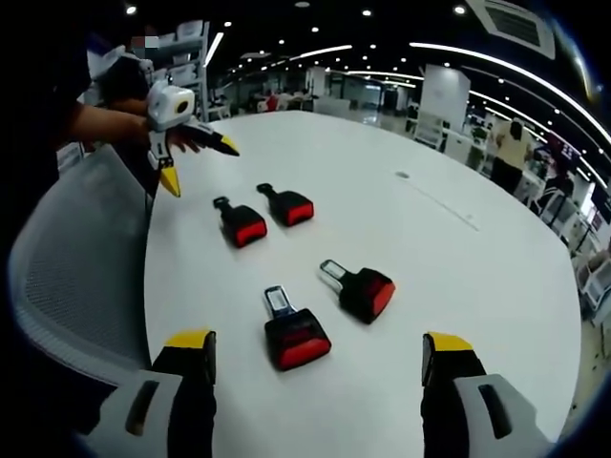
Which is the more faraway one, pixel 447,145 or pixel 328,114? Answer: Pixel 447,145 is deeper.
Tell me how far into the scene pixel 209,249 sits, measured from the camera. Answer: Its depth is about 267 millimetres.
Looking at this photo, is pixel 189,156 or pixel 309,140 farther from where the picture was taken? Answer: Pixel 309,140 lies farther out.
